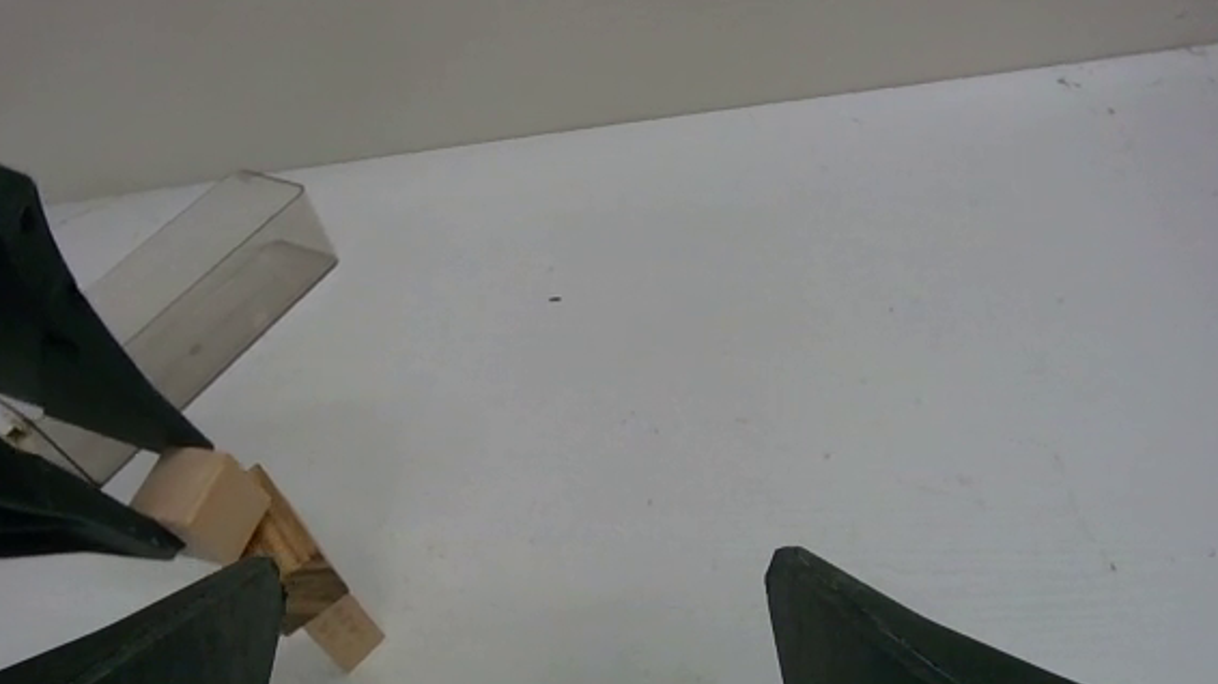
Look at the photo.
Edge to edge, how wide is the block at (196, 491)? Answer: 0.041 m.
